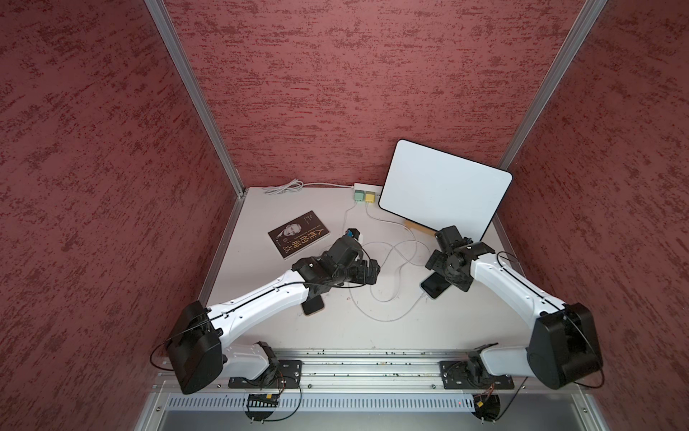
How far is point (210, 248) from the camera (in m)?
1.024
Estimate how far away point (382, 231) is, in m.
1.108
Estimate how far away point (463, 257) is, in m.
0.620
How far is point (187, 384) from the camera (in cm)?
40.5
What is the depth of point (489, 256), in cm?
59.1
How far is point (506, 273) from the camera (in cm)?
53.6
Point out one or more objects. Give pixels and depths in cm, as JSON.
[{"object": "wooden tablet stand", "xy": [415, 227], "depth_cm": 105.5}, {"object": "white power strip cord", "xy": [294, 186], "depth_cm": 121.9}, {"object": "green charger plug", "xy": [359, 194], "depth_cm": 118.2}, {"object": "dark portrait book", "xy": [290, 236], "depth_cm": 104.6}]
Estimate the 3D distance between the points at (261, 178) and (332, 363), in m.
0.840
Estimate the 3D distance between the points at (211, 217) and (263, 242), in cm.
22.7
